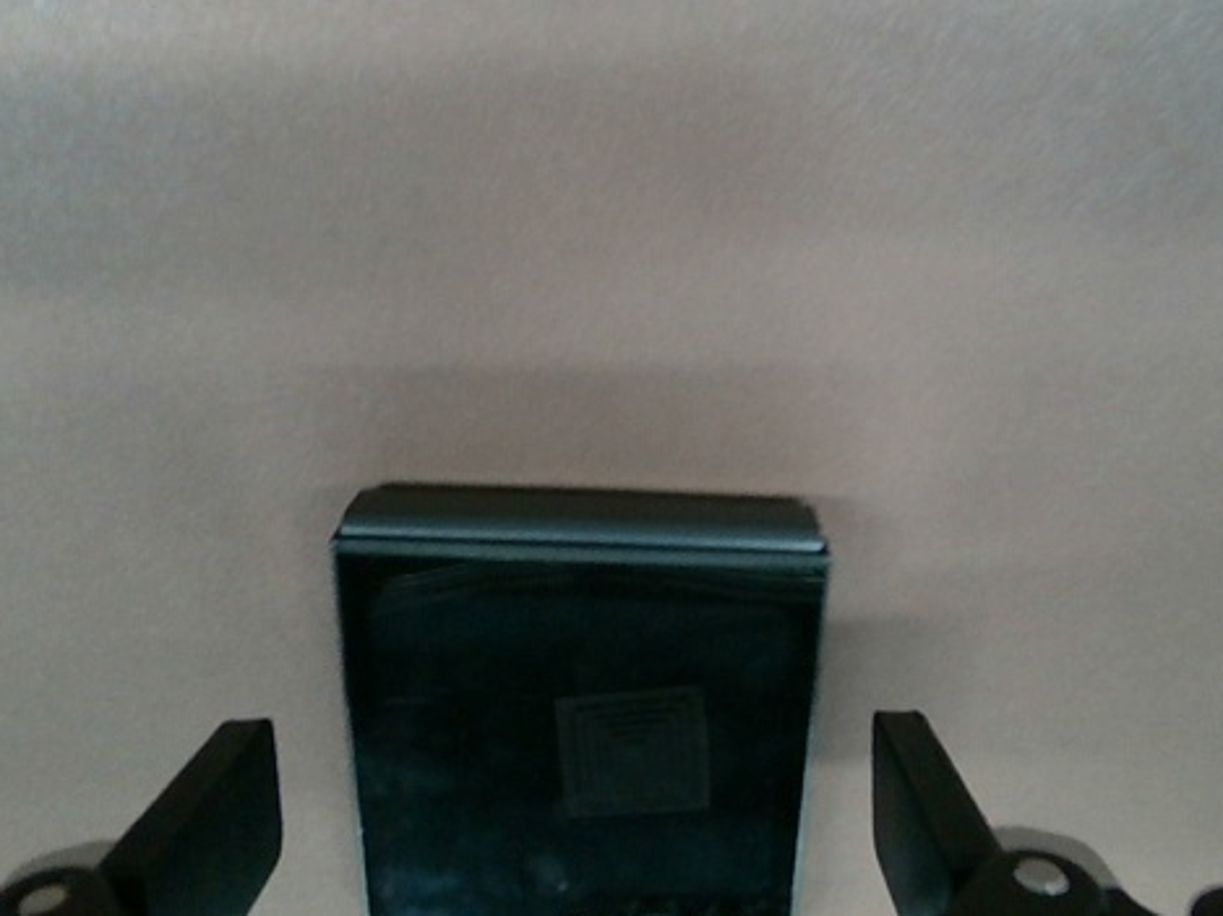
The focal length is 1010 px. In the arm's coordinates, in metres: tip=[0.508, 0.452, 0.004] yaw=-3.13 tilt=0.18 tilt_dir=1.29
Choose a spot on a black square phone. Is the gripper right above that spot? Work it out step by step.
Black square phone: at (580, 664)
Going straight down, the gripper lands at: (576, 734)
Offset right in the image: about 0.002 m
Offset up in the image: about 0.020 m
Image right, in the arm's axes = (cos(yaw), sin(yaw)) = (cos(-3.13), sin(-3.13)) = (-1.000, -0.012)
Image up, in the arm's axes = (-sin(yaw), cos(yaw)) = (0.012, -1.000)
Move = offset right * image right + offset up * image up = 0.002 * (-1.000, -0.012) + 0.020 * (0.012, -1.000) = (-0.002, -0.020) m
New position = tip + move = (0.508, 0.452) + (-0.002, -0.020) = (0.506, 0.432) m
Length of the move = sqrt((-0.002)^2 + (-0.020)^2) = 0.02010 m
Lined up (within 0.02 m)? 0.02010 >= 0.02, so no
